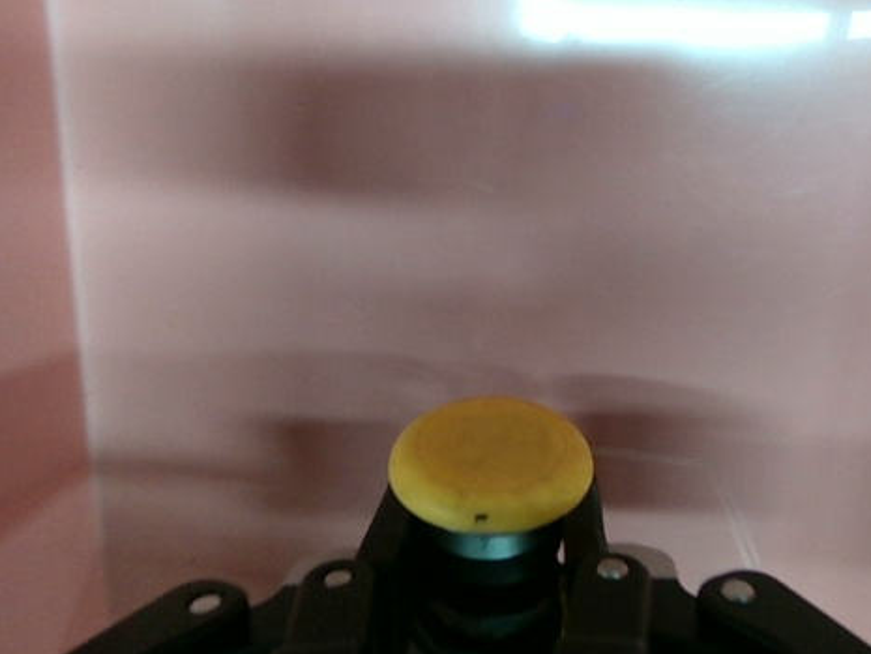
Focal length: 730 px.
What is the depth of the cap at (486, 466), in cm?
14.3
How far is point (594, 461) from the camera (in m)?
0.188
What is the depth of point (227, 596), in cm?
11.2
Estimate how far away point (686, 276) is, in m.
0.173
